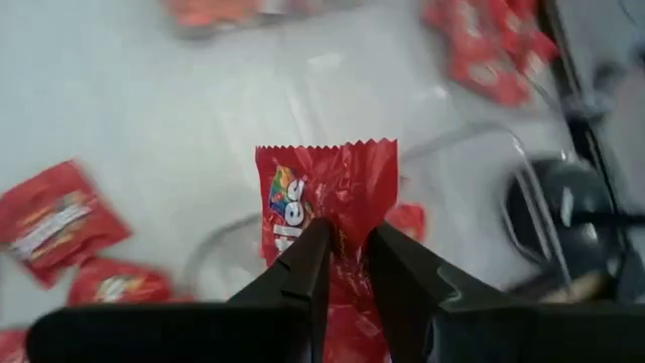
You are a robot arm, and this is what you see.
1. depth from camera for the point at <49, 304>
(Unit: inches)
Its depth is about 9.9 in.
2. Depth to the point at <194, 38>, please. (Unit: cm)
Roughly 29.2 cm from the viewpoint.
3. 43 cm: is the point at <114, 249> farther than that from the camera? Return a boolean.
false
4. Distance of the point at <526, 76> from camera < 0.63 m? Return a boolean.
true
